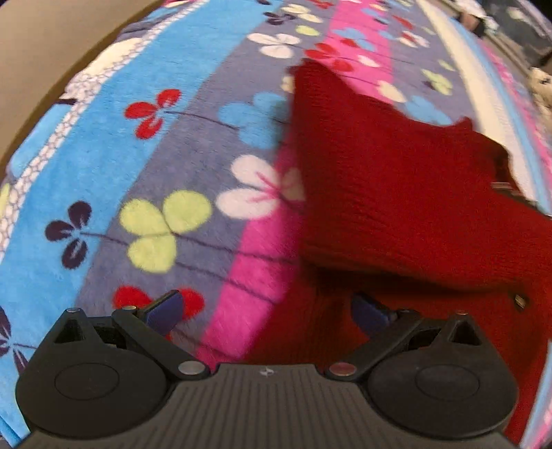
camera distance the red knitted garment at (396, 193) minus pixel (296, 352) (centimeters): 2.4
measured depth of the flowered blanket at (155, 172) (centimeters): 18.8
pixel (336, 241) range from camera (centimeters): 15.7
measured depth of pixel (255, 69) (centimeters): 24.8
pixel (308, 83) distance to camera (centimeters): 19.2
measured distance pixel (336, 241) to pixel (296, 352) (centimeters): 7.6
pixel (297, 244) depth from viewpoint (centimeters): 19.0
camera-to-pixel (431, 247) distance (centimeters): 17.2
